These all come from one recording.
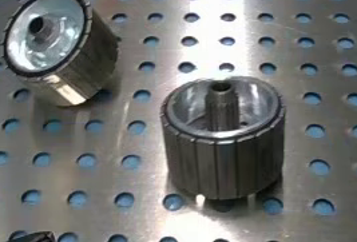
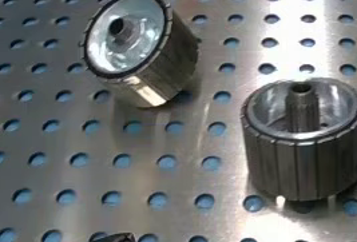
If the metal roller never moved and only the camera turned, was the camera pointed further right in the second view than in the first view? No
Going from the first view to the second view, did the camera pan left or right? Left
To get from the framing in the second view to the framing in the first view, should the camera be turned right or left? Right
